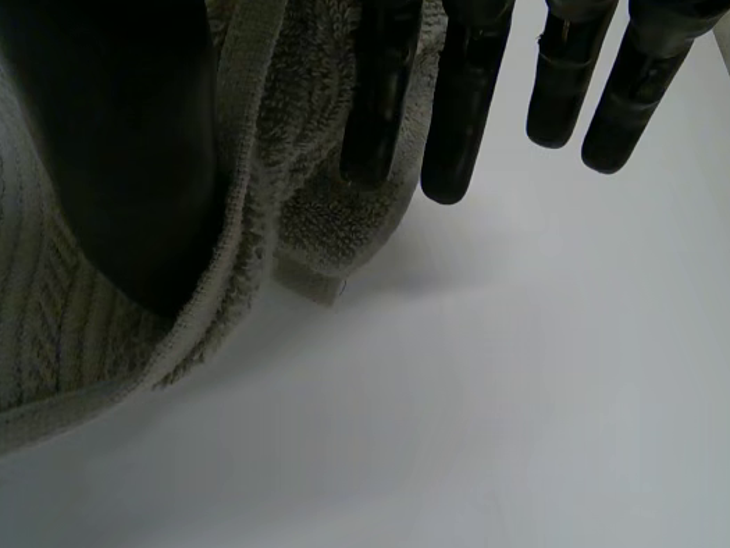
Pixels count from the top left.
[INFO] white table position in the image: (534,430)
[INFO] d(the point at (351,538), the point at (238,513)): 5.7 centimeters
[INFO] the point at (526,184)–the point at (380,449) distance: 19.6 centimeters
